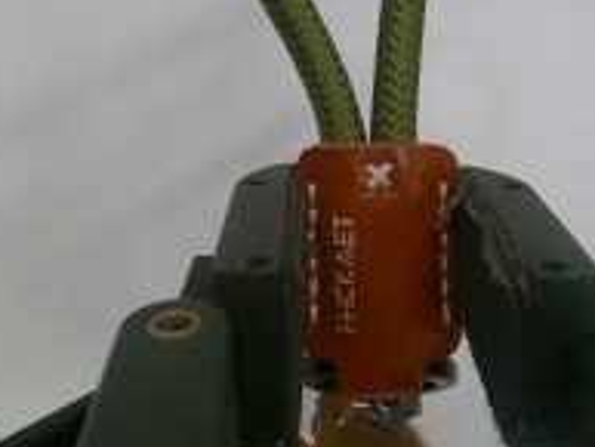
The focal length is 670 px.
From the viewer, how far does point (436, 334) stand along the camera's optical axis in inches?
4.21

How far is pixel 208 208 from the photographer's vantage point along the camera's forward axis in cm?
17.8

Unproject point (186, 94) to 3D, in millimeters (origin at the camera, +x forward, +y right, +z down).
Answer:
(185, -30, -35)

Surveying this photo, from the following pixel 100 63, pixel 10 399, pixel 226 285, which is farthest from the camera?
pixel 100 63

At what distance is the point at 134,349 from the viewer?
7.2cm

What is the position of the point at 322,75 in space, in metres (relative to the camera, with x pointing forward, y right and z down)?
(0.116, 0.004, -0.026)

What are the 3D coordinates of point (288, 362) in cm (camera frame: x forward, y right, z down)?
(8.3, -0.1, 1.7)

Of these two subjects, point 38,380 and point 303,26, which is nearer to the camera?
point 303,26

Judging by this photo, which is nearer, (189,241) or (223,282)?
(223,282)

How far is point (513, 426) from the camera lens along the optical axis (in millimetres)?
83

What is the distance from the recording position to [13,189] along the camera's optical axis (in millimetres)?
174

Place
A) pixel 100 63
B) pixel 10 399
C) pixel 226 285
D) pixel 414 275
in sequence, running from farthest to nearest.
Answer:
pixel 100 63
pixel 10 399
pixel 414 275
pixel 226 285

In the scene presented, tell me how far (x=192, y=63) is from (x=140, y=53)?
0.047 feet

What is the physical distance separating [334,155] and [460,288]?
2.9cm

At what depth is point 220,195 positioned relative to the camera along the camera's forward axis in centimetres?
17.9

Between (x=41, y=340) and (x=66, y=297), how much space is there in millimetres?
12

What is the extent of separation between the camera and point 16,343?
0.545ft

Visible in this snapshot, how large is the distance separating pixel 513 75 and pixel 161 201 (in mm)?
108

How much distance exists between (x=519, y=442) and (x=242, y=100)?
128 mm

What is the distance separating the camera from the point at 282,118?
18.6 centimetres

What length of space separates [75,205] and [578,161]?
14.1cm

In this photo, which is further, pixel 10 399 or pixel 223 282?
pixel 10 399

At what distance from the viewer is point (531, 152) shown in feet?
0.628
